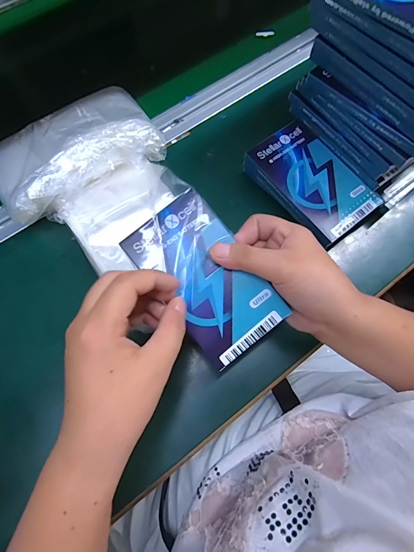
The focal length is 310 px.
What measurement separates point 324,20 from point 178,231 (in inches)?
8.52

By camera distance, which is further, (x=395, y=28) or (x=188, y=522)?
(x=188, y=522)

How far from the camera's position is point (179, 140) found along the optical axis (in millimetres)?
400

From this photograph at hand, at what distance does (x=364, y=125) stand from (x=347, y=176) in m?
0.055

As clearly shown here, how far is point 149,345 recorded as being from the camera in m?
0.208

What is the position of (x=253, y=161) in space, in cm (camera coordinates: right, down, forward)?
(5.1, -12.4, 34.2)

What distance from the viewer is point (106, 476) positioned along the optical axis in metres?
0.184

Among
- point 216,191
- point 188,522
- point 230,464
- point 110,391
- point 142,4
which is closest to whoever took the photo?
point 110,391

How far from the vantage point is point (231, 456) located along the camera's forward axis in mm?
308

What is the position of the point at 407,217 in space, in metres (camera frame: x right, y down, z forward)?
(0.234, -0.068, 0.367)

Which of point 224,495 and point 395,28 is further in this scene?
point 224,495

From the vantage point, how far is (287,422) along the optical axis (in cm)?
30.8

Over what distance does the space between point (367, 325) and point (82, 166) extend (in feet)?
1.006

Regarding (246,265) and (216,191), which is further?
(216,191)

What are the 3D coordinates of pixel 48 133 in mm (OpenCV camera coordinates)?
(-172, -154, 341)

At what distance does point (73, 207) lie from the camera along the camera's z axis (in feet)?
1.101

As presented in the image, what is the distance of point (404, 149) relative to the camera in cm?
28.4

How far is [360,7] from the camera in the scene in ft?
0.757

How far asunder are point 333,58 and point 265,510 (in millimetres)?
366

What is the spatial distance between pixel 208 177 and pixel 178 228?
5.73 inches

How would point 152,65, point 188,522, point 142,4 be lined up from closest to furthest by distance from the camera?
point 188,522
point 142,4
point 152,65

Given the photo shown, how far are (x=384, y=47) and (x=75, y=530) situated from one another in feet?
1.269

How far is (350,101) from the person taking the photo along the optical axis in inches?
11.64
